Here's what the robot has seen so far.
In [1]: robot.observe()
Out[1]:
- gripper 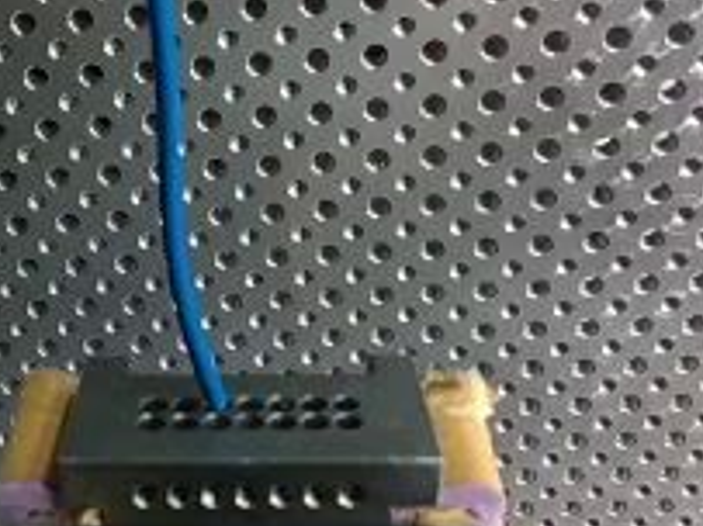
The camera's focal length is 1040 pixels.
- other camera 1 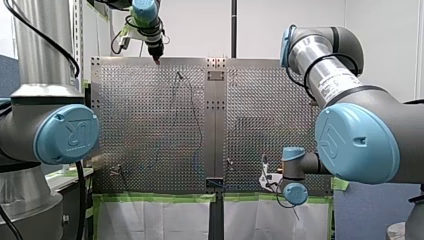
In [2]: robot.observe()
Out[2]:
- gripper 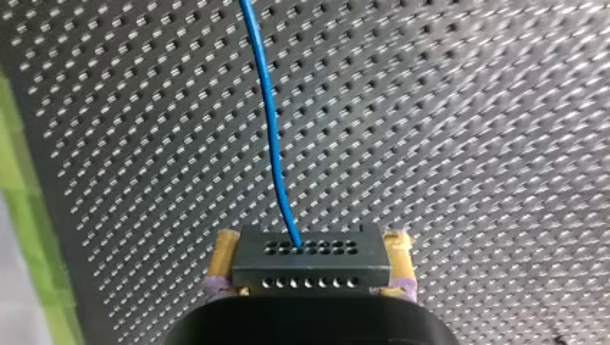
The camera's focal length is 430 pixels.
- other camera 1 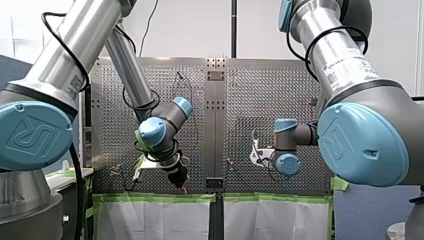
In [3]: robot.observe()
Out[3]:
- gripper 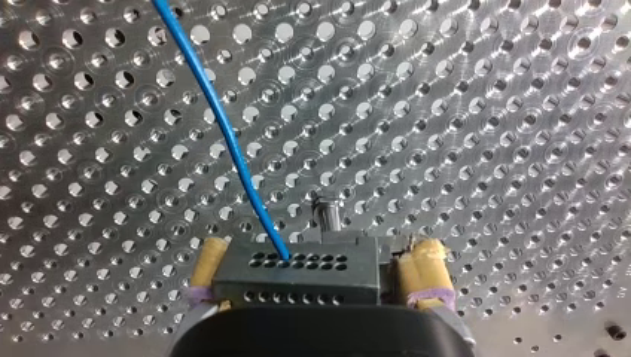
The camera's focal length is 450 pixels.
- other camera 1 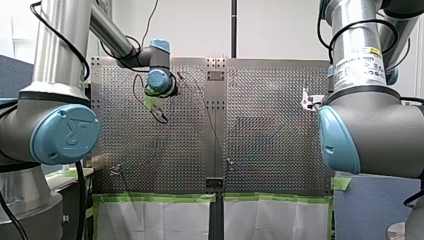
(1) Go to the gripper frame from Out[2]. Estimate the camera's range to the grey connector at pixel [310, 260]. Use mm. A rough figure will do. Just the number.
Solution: 111
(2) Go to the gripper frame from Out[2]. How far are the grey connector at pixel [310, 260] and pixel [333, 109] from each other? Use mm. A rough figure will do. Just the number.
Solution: 274
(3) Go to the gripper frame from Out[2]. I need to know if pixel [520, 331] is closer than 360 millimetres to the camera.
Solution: No.
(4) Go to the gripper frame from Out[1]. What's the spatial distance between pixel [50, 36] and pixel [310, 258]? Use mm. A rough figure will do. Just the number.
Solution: 128
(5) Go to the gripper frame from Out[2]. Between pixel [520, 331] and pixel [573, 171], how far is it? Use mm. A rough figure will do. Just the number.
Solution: 198
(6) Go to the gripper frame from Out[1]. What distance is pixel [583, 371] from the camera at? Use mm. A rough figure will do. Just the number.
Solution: 442
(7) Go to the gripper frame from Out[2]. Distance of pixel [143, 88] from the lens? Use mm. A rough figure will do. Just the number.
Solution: 371
